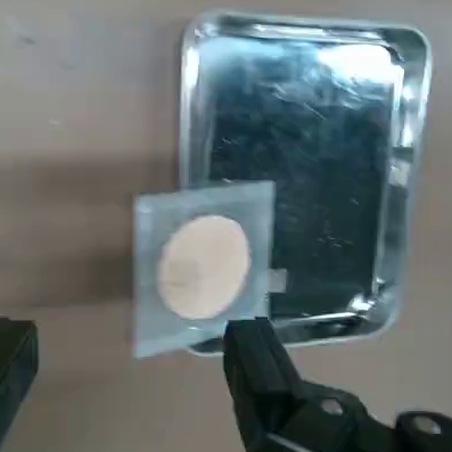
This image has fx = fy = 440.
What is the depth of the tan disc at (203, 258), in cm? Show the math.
Real size ≈ 8.3 cm
Opposite edges: (203, 216), (203, 319)
Apparent size = 319 - 216 = 103 px
Distance from the camera = focal length · real size / apparent size = 440 · 8.3 / 103 = 35.5 cm
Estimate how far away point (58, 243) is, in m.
0.329
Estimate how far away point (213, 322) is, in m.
0.353
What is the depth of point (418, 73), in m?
0.352
